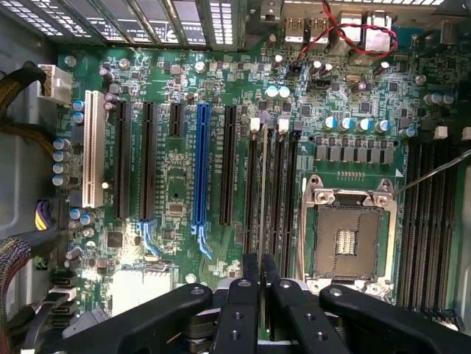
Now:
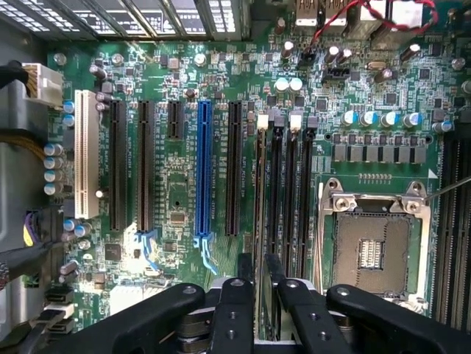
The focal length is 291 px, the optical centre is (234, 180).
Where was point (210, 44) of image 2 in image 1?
[209, 54]
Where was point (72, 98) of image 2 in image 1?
[81, 97]
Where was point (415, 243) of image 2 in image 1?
[384, 233]
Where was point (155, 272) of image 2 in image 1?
[154, 258]
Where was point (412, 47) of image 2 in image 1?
[383, 64]
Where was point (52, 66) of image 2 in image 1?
[62, 67]
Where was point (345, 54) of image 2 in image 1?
[327, 68]
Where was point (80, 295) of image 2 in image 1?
[83, 279]
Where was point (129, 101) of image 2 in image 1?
[134, 102]
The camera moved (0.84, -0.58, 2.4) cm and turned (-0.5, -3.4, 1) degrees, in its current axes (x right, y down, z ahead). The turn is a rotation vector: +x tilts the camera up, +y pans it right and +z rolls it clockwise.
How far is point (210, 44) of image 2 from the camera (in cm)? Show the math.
Match in image 1: (209, 54)
Lens distortion: small
Without the rotation = (209, 54) rotated by (0.5, 3.4, -1) degrees = (224, 52)
Disparity in x = 224 - 210 = 14 px
Pixels from centre = 224 - 234 = -10 px
Depth = (focal length · move right - pixels from centre · move ahead) / disparity = (291 · 0.84 - (-10) · 2.4) / 14 = (244.44 - (-24)) / 14 = 268.44 / 14 = 19.2 cm
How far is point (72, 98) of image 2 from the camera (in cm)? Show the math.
Match in image 1: (81, 97)
Lens distortion: small
Without the rotation = (81, 97) rotated by (0.5, 3.4, -1) degrees = (101, 99)
Disparity in x = 101 - 72 = 29 px
Pixels from centre = 101 - 234 = -133 px
Depth = (focal length · move right - pixels from centre · move ahead) / disparity = (291 · 0.84 - (-133) · 2.4) / 29 = (244.44 - (-319.2)) / 29 = 563.64 / 29 = 19.4 cm
